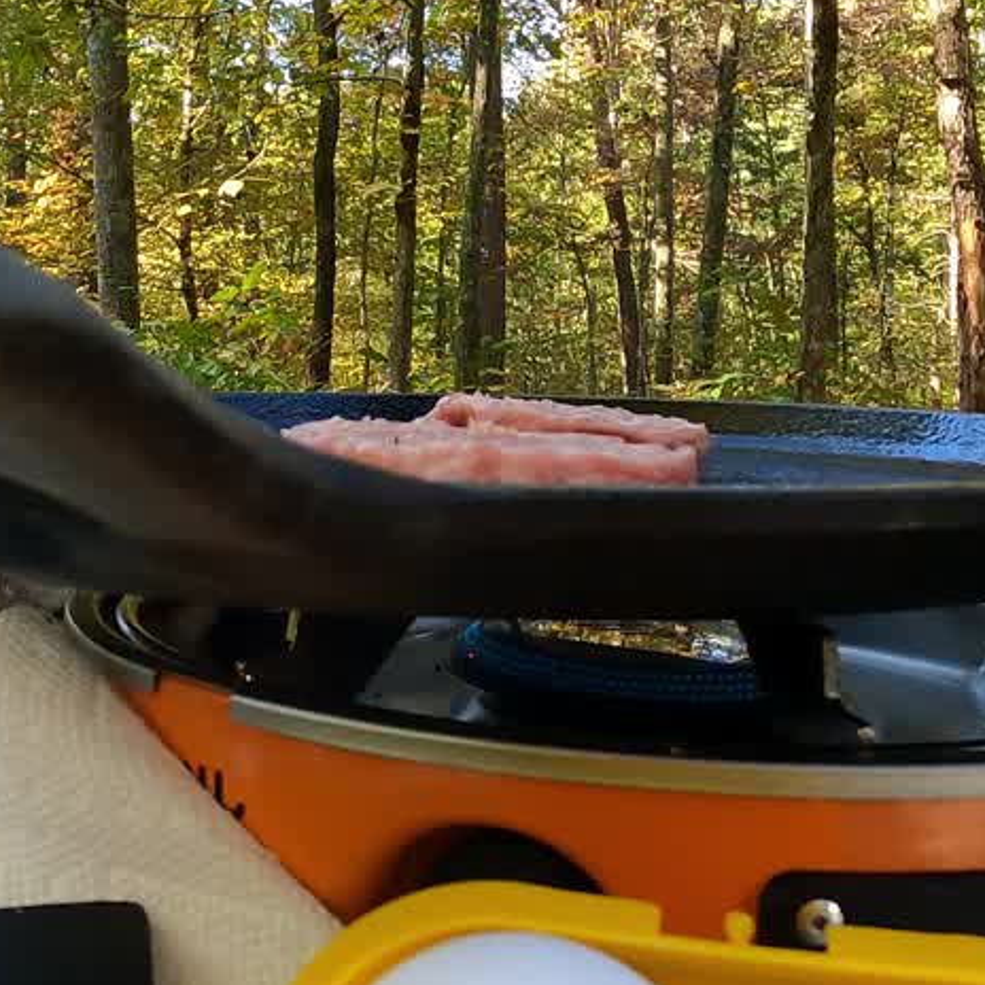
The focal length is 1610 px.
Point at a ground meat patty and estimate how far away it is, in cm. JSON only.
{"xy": [506, 453], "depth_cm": 28.7}
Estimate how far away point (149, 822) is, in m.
0.262
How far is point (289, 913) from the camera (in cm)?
24.9
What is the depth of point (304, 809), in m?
0.254
